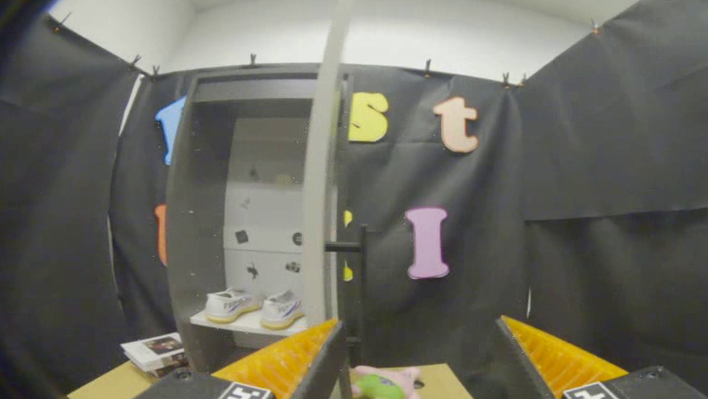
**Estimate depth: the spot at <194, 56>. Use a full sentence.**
Looking through the camera, the spot at <194, 56> is about 1.57m away.

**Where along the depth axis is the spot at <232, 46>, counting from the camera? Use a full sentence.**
The distance between the lens and the spot at <232, 46> is 1.58m.

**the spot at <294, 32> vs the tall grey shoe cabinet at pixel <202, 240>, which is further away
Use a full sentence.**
Between the tall grey shoe cabinet at pixel <202, 240> and the spot at <294, 32>, the one that lies farther from the camera is the spot at <294, 32>.

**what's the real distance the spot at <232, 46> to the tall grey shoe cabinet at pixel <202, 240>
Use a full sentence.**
Measured point to point, the spot at <232, 46> and the tall grey shoe cabinet at pixel <202, 240> are 1.59m apart.

